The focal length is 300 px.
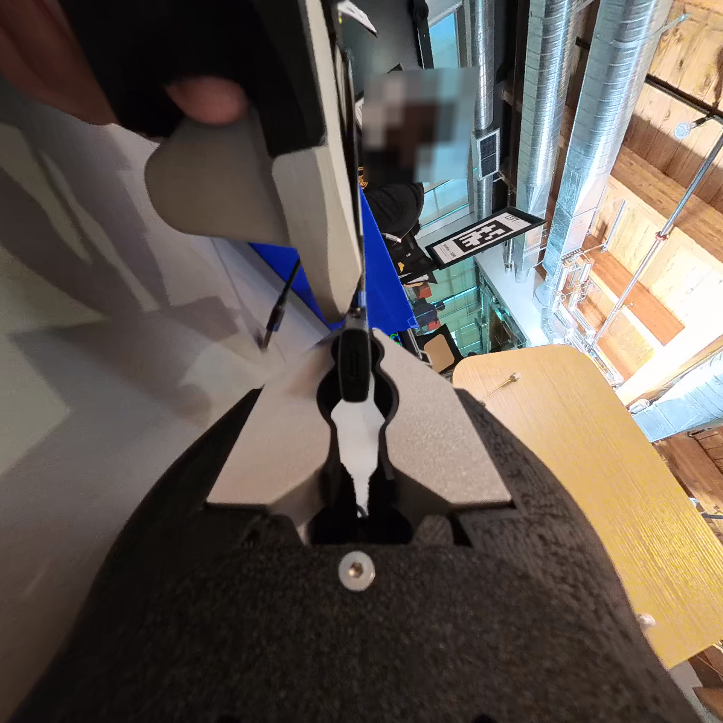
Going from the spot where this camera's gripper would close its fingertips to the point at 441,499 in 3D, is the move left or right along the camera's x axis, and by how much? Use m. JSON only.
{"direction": "right", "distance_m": 0.018}

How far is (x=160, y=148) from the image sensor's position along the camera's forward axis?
8.5 centimetres

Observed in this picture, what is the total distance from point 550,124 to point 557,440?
4.189 m

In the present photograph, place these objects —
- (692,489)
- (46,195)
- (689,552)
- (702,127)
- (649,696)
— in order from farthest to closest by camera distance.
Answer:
(692,489), (702,127), (689,552), (46,195), (649,696)

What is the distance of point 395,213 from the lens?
45.73 inches

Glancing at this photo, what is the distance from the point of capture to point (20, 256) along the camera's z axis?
0.303 ft

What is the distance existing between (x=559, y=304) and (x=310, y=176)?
19.003 ft

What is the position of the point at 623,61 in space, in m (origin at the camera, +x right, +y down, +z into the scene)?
(1.927, -2.204, 2.229)

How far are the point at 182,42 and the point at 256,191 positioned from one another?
3.1 cm

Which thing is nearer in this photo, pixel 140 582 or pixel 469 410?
pixel 140 582

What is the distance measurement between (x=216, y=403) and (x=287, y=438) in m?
0.084

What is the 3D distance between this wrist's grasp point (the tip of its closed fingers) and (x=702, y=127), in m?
4.025

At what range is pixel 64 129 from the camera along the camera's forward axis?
4.98 inches

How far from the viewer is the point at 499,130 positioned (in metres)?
4.685

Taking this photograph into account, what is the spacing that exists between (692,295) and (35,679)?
469.5 cm

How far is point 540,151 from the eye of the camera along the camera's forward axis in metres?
3.433

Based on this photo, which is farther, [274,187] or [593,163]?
[593,163]

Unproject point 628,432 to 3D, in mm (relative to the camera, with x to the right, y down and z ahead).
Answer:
(349, 93, 396)

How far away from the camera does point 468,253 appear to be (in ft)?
3.013

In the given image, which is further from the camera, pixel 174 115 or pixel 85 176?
pixel 85 176

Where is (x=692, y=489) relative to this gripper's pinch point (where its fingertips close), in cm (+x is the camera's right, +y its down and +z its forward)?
(418.7, 163.1, 368.2)

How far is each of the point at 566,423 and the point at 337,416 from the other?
0.996 ft

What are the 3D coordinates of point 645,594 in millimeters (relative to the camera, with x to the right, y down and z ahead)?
(284, 233, 303)

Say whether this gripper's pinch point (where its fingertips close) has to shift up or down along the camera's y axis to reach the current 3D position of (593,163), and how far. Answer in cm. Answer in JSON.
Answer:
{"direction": "up", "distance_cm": 185.5}

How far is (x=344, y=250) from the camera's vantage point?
0.095 m

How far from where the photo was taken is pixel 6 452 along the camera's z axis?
2.87 inches

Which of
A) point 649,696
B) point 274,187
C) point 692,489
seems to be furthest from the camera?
point 692,489
